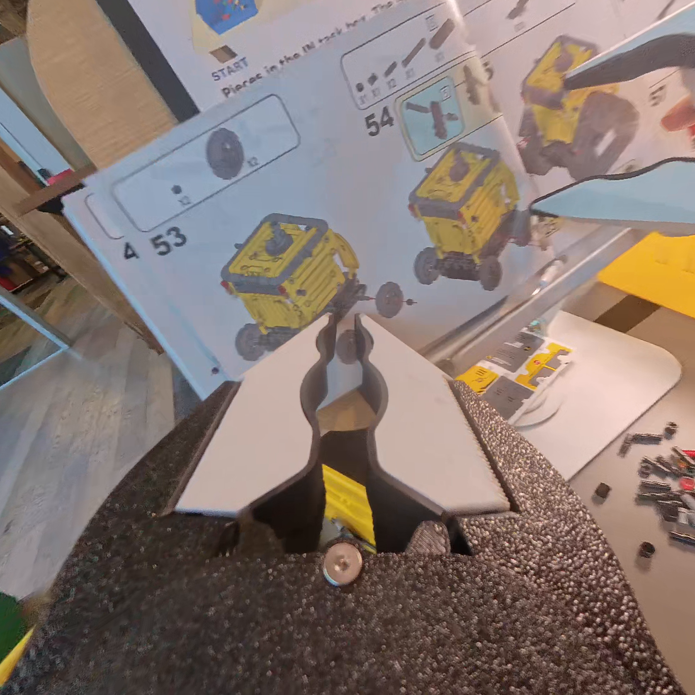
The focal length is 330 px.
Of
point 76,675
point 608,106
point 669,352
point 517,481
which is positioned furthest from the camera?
point 669,352

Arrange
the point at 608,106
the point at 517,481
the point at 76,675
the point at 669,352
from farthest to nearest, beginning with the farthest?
1. the point at 669,352
2. the point at 608,106
3. the point at 517,481
4. the point at 76,675

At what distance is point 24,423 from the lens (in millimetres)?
2422

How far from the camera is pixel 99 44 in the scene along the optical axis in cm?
13.2

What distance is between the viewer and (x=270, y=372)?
9.9 centimetres

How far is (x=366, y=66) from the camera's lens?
13.8cm

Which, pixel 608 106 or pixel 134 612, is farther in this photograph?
pixel 608 106

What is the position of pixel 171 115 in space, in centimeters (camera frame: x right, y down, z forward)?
(-7.1, -9.4, 13.8)

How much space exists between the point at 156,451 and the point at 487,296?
14.9 cm

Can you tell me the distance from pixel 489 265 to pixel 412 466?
0.403ft

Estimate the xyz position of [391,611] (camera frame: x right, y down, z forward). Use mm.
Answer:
(6, 37, 46)

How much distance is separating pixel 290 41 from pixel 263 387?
0.148 meters

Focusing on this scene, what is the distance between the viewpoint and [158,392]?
1.964 meters

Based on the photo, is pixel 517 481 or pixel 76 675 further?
pixel 517 481

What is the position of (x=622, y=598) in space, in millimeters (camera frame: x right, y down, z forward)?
(43, 39, 51)

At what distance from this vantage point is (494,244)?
0.525 feet

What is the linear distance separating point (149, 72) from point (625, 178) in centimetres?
19.4

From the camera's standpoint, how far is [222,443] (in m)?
0.077

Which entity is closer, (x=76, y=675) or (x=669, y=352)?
(x=76, y=675)

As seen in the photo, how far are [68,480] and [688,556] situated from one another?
2279mm

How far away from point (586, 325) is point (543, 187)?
227mm

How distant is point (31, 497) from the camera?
1.734 meters

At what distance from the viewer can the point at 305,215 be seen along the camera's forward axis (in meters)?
0.141
